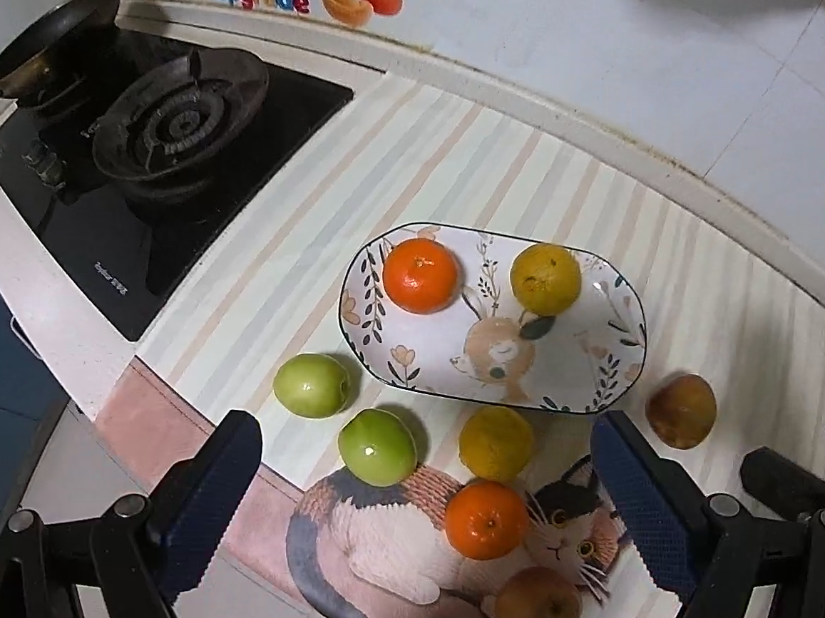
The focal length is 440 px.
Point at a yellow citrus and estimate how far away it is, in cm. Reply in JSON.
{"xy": [544, 278], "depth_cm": 34.9}
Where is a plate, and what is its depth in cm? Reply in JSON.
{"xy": [607, 333], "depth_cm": 38.7}
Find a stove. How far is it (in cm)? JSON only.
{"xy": [172, 148], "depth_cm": 44.8}
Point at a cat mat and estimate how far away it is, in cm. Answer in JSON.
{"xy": [564, 526], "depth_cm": 32.1}
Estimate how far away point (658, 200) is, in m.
0.474
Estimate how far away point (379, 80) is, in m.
0.541
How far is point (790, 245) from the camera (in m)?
0.409
